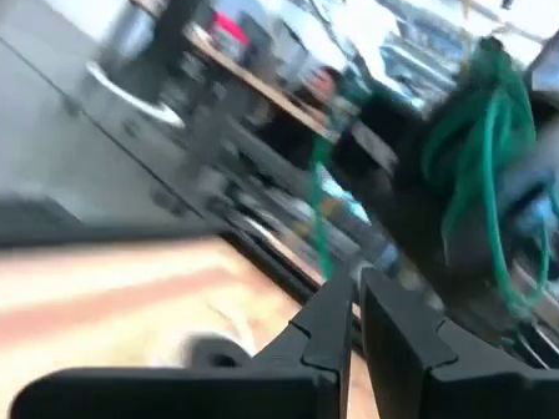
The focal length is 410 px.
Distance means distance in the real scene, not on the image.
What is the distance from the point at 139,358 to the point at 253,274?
0.272 m

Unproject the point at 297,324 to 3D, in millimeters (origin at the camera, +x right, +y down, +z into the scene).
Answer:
(3, 21, 71)

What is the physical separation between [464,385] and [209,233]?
1.822ft

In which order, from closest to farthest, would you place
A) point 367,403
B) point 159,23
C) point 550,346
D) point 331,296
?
point 331,296
point 550,346
point 367,403
point 159,23

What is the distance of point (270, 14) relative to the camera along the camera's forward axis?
3.761m

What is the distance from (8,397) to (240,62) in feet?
8.881

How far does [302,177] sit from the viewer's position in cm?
222.5

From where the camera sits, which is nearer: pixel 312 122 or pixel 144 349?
pixel 144 349

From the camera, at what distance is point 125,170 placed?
2.769 metres

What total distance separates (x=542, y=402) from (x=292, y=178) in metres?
2.227

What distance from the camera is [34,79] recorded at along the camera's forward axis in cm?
320.3

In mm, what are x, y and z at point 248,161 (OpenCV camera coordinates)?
(-188, -304, 2601)

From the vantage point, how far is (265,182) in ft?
8.485

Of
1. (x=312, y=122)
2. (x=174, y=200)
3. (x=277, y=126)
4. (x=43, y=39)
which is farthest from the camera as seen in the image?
(x=43, y=39)

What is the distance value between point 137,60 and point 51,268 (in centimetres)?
154.3

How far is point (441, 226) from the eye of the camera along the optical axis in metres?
0.186

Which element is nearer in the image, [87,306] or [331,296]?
[331,296]

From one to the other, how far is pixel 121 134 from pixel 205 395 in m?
3.538

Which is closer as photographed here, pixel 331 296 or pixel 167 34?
pixel 331 296

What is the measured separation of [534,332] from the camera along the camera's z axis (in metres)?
0.180

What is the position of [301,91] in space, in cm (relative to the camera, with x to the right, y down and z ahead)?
(14.1, -73.7, 254.2)

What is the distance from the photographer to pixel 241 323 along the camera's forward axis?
0.442 m

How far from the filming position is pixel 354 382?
0.476m
